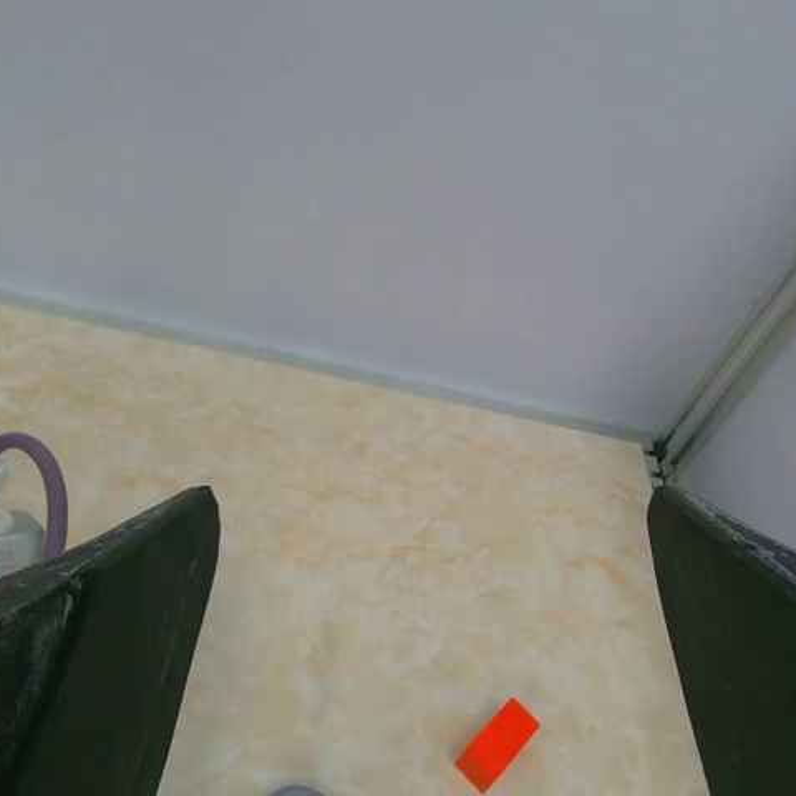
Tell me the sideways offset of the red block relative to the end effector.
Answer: right 0.042 meters
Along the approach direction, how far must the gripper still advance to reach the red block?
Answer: 0.055 meters
